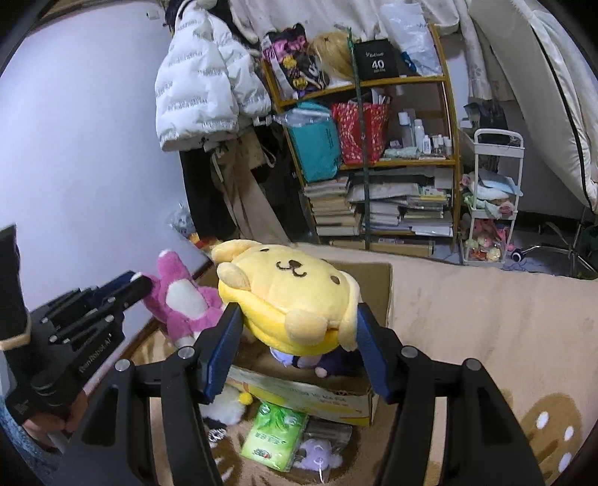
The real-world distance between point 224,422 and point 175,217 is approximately 41 in.
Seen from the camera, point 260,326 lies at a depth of 4 in.
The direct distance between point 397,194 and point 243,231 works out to 29 in.
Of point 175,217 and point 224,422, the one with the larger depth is point 175,217.
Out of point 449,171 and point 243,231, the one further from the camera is point 243,231.
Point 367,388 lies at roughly 5 in from the camera.
